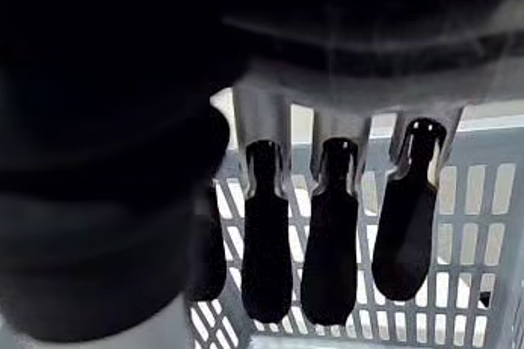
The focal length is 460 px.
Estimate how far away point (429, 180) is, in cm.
11.6
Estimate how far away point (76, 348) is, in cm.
7.3
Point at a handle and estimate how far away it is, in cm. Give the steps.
Location: (328, 293)
Edges: (327, 324), (331, 140)
Size in pixels = √((331 − 327)² + (324 − 140)²) = 184 px
Real size ≈ 5.0 cm
Depth = focal length × real size / size in pixels = 460 × 5.0 / 184 = 12.5 cm
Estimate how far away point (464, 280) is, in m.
0.318
